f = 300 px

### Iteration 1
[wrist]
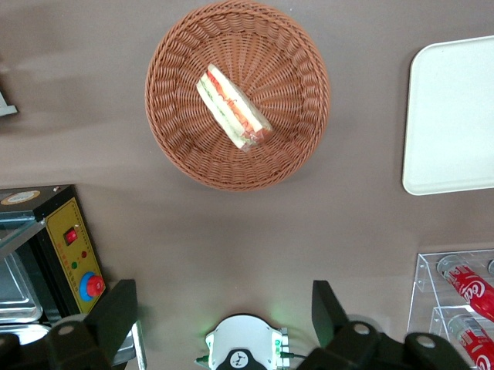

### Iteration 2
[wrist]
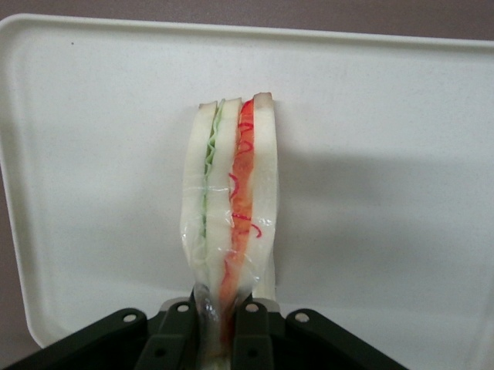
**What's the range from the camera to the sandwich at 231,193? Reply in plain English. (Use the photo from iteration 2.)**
It's 0.137 metres away.

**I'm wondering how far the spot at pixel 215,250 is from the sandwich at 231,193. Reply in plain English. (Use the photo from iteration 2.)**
Around 0.027 metres.

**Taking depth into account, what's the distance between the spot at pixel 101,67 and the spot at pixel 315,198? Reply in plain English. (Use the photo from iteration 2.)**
~0.171 metres

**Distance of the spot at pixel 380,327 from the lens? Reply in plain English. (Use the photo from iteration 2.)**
The depth is 0.235 metres.

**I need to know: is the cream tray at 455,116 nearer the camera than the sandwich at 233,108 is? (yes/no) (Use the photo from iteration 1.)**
no

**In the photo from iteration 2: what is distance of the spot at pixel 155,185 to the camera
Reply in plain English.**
0.218 metres from the camera.

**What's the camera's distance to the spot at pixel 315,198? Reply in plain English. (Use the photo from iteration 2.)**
0.211 metres or so.

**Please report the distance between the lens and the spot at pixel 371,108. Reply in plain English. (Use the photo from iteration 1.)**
Depth: 0.521 metres.

